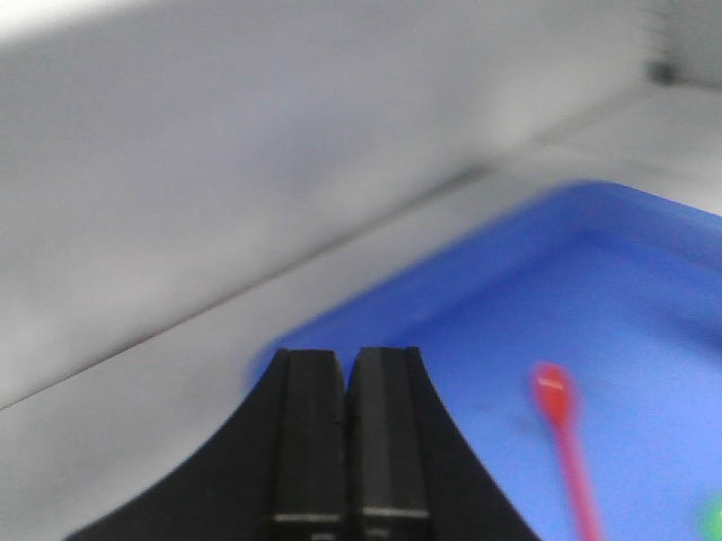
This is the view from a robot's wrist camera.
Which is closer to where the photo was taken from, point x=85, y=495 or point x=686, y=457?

point x=686, y=457

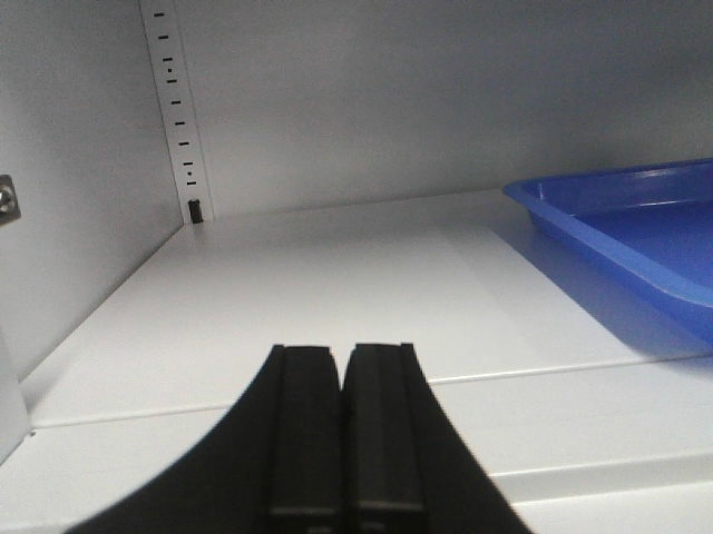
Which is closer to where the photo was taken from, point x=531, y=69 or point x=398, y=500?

point x=398, y=500

